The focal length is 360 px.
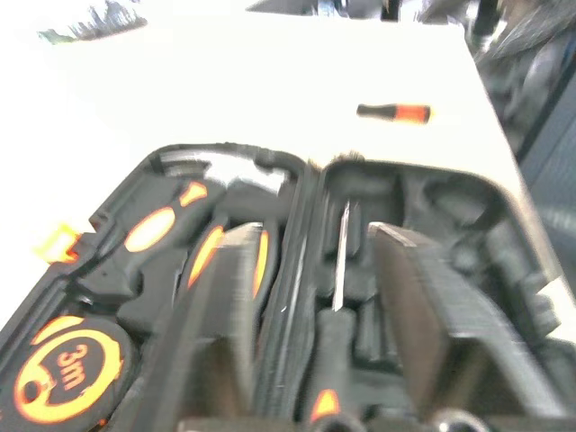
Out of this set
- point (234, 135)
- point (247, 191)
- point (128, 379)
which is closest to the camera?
point (128, 379)

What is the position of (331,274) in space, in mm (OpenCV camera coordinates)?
(26, 35, 217)

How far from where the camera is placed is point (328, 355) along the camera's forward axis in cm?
17.5

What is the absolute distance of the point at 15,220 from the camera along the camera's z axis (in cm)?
25.5

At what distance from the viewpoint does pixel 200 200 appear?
0.25m

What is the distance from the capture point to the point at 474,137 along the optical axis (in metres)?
0.34

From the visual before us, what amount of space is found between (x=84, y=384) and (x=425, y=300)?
16.2 cm

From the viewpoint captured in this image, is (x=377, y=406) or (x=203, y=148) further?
(x=203, y=148)

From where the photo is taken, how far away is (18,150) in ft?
0.99

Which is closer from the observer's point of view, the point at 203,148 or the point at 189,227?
the point at 189,227

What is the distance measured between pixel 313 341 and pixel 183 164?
0.18 m

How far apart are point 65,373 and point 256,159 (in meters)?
0.19

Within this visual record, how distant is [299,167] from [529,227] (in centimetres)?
18.1

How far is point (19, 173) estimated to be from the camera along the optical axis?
284 mm

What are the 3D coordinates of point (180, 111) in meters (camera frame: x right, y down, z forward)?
(-0.108, -0.106, 0.360)

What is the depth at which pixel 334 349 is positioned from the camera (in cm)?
17.7

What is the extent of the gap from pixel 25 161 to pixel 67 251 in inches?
5.01

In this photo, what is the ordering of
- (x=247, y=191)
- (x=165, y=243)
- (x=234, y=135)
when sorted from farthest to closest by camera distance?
(x=234, y=135) > (x=247, y=191) > (x=165, y=243)

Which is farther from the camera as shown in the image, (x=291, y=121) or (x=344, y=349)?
(x=291, y=121)

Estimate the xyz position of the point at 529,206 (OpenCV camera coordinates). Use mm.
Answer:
(192, -8, 281)

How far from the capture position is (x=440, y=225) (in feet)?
0.81

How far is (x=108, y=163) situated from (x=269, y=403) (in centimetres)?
23.9

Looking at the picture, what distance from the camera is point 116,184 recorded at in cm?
28.2
